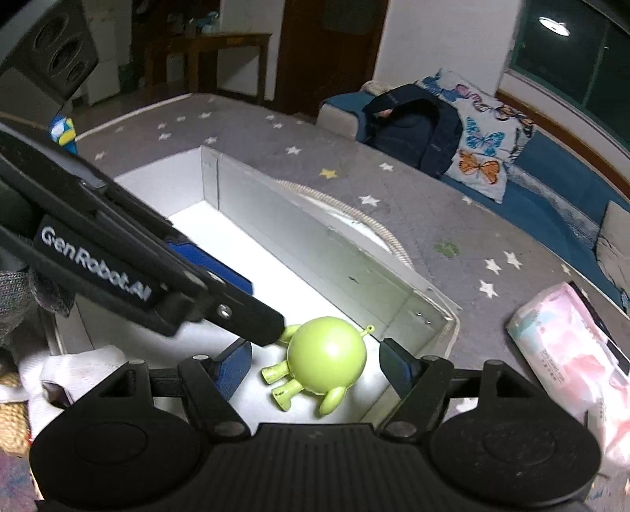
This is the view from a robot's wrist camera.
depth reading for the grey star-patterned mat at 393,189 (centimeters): 38.8
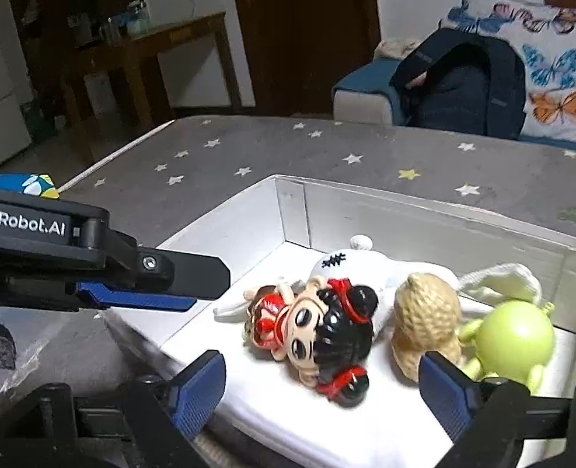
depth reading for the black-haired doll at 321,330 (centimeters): 23.5
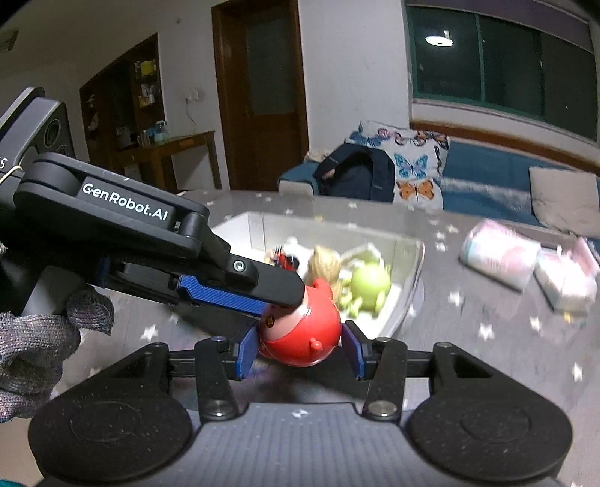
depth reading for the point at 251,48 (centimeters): 206.7
